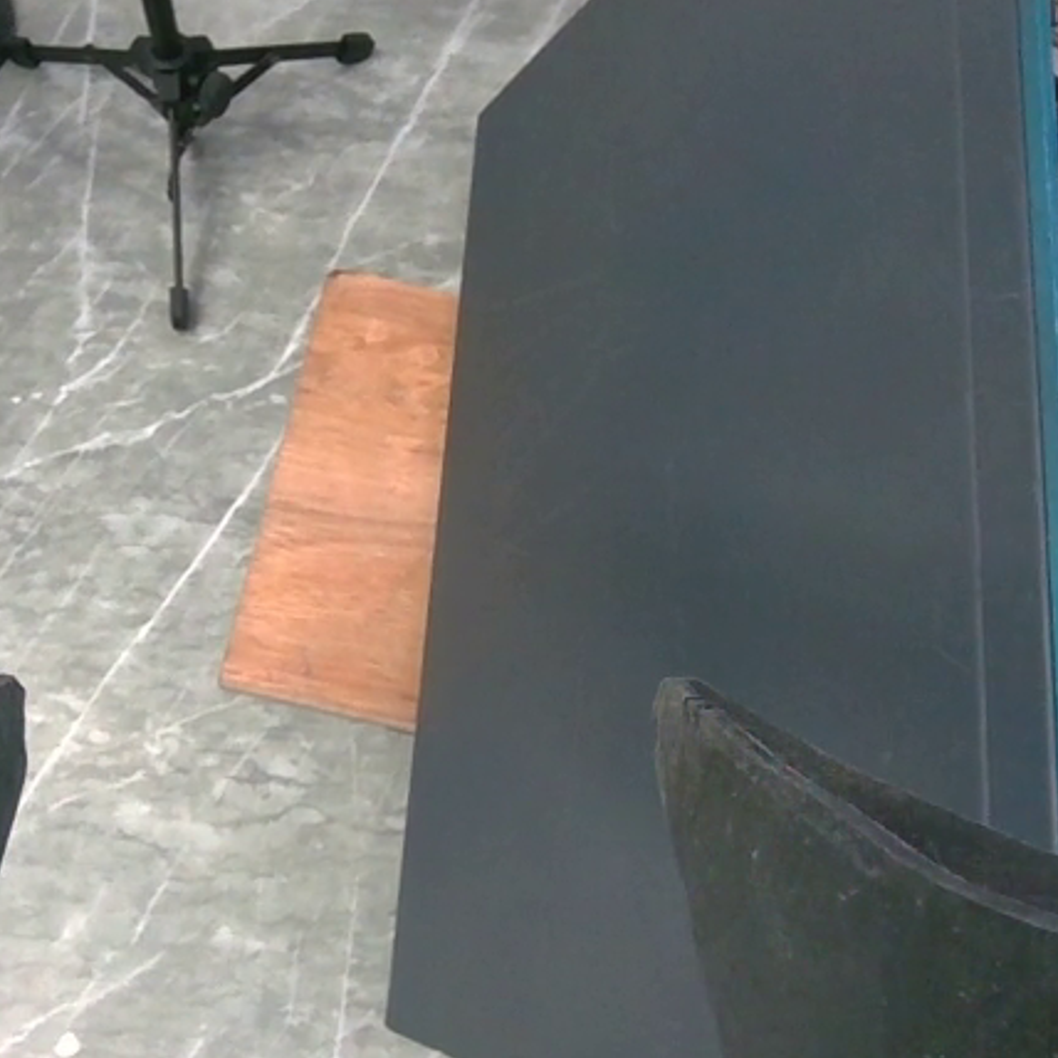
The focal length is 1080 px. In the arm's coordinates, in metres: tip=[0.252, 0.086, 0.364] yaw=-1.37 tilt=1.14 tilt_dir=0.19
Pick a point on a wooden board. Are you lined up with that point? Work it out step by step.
Wooden board: at (327, 639)
Spot straight below the gripper: (360, 809)
Offset right in the image ≈ -0.016 m
Offset up in the image ≈ 0.077 m
Image right, in the arm's axes = (cos(yaw), sin(yaw)) = (cos(-1.37), sin(-1.37)) = (0.199, -0.980)
Image up, in the arm's axes = (-sin(yaw), cos(yaw)) = (0.980, 0.199)
Move = offset right · image right + offset up · image up = -0.016 · (0.199, -0.980) + 0.077 · (0.980, 0.199) = (0.072, 0.031) m
Goal = tip + move = (0.252, 0.086) + (0.072, 0.031) = (0.324, 0.117) m
Distance to move = √(0.072² + 0.031²) = 0.078 m
Lined up (within 0.02 m)? 0.078 ≥ 0.02, so no
